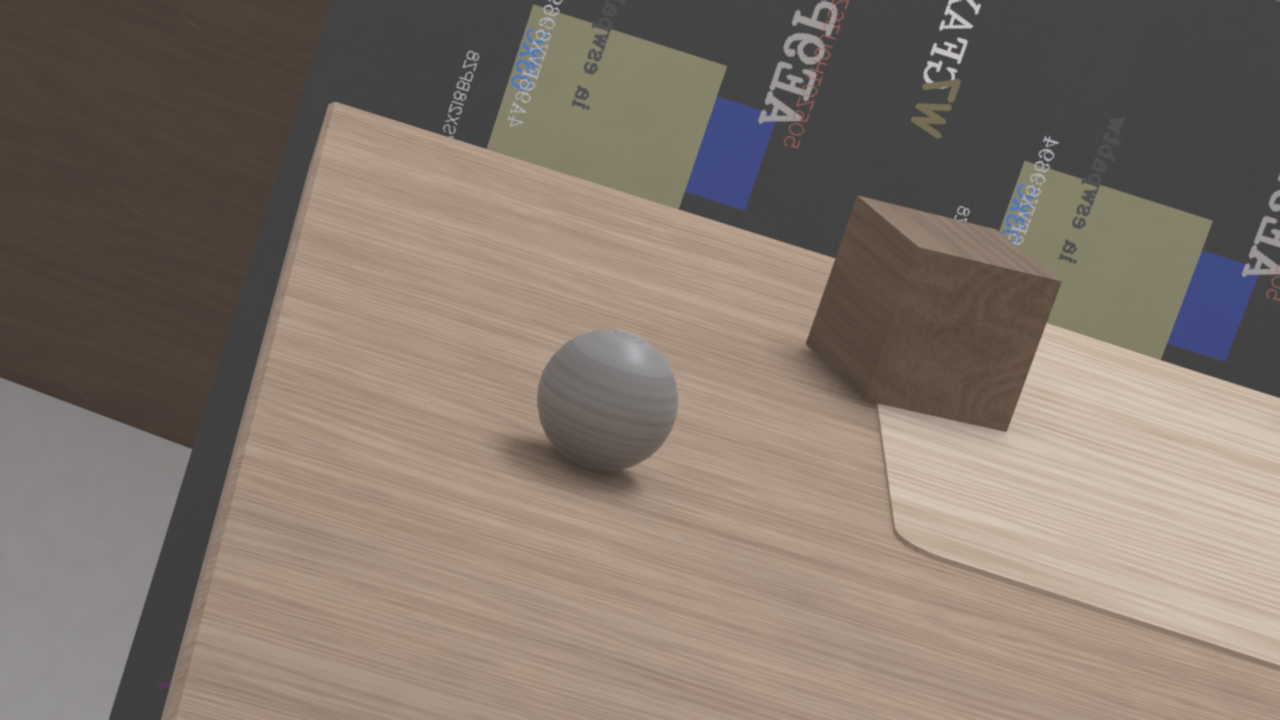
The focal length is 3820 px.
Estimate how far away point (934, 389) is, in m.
1.252
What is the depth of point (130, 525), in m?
3.674
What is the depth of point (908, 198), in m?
1.808
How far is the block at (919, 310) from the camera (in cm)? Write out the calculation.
Actual size: about 7.5 cm
Endpoints: (828, 279), (1035, 351)
Size in pixels = sqrt((1035 - 828)^2 + (351 - 279)^2) = 219 px
Distance from the camera = focal length * actual size / size in pixels = 3820 * 7.5 / 219 = 130.8 cm
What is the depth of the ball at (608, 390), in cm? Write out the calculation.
Actual size: about 3.9 cm
Endpoints: (608, 329), (608, 470)
Size in pixels = 470 - 329 = 141 px
Distance from the camera = focal length * actual size / size in pixels = 3820 * 3.9 / 141 = 105.7 cm
